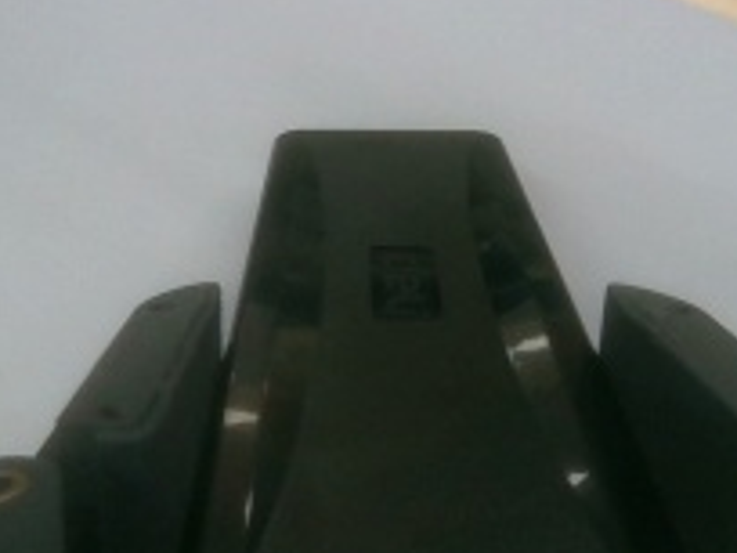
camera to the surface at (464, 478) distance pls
The depth is 80 millimeters.
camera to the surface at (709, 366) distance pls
The depth is 77 millimeters.
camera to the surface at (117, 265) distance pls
The depth is 182 millimeters.
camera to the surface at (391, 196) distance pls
The depth is 147 millimeters.
